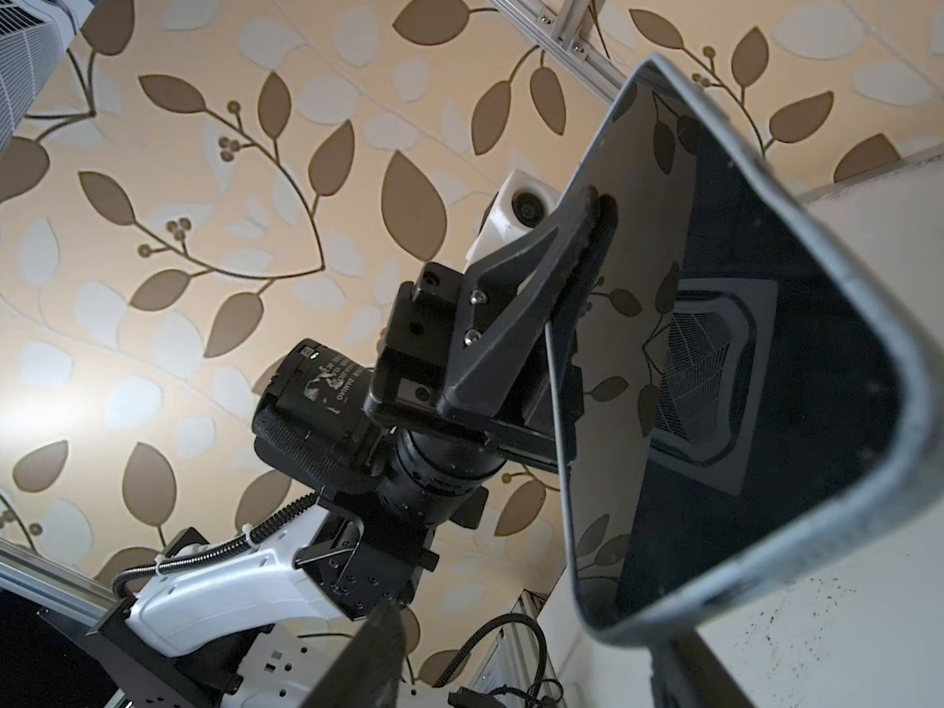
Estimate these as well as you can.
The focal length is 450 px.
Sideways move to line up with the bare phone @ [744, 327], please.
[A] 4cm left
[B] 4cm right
B
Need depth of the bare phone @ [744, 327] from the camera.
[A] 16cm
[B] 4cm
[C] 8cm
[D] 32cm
C
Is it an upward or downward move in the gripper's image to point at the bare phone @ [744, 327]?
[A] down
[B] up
B
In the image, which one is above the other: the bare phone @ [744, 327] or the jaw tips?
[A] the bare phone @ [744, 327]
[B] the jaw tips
A
